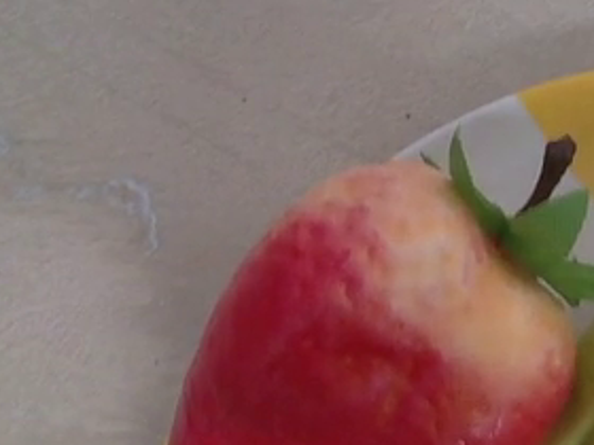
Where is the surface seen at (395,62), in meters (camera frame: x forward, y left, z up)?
(0.190, -0.022, 0.036)

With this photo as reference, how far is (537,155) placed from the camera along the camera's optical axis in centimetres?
17.5

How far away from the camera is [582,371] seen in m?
0.140

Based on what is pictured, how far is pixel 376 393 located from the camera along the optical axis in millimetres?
121

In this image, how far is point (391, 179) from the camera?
0.131 m

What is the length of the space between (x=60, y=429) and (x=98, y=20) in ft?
0.296

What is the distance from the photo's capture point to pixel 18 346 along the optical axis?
173mm

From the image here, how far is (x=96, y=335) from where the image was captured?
0.174m

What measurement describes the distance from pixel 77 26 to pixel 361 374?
0.364ft

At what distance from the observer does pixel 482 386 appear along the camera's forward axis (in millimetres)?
121

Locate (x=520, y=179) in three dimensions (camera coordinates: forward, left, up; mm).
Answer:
(175, -47, 9)

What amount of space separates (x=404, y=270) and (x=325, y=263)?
12 mm

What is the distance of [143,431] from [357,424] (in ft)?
0.210

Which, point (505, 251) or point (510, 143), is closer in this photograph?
point (505, 251)

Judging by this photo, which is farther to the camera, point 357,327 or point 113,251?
point 113,251

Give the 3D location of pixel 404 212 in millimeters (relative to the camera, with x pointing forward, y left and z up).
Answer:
(126, -16, 1)

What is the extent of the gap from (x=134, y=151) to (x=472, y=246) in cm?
8.6

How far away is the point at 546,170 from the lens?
135 millimetres

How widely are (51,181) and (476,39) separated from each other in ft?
0.328

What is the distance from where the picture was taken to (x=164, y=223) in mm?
180

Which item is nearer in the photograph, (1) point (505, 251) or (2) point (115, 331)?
(1) point (505, 251)
